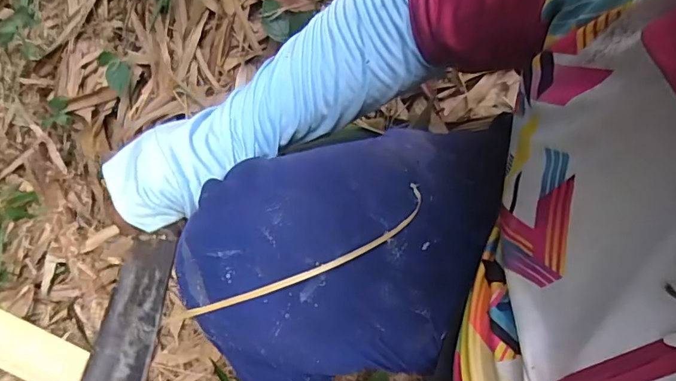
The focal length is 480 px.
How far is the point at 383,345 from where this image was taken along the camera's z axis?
341 millimetres

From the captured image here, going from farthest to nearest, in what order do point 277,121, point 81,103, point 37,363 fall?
1. point 81,103
2. point 277,121
3. point 37,363

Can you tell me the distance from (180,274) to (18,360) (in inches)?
4.74

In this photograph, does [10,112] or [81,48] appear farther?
[10,112]

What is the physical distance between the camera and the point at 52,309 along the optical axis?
49.57 inches

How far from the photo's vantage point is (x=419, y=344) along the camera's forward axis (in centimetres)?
35.4

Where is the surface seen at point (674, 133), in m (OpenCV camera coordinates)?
(0.131, -0.022, 0.187)

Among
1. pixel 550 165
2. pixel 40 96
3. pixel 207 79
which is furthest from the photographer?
pixel 40 96

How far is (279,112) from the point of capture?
15.91 inches

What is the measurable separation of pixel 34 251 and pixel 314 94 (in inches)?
51.83

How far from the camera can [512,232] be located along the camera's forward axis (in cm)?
28.5

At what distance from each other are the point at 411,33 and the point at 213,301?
252 mm

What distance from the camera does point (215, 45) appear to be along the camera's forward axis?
2.968 feet

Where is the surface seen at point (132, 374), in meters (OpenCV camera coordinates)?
(-0.126, 0.113, 0.294)

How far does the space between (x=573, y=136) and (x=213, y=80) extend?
2.534 feet

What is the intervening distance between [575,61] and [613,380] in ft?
0.476

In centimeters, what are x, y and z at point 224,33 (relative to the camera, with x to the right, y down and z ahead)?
(-20.9, -28.9, 88.3)

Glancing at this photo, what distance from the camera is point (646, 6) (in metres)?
0.190

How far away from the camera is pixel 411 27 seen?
38.1 centimetres

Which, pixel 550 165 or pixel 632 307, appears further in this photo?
pixel 550 165

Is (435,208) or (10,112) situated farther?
(10,112)

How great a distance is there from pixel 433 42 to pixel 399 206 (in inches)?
5.30

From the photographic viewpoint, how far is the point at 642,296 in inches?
7.76
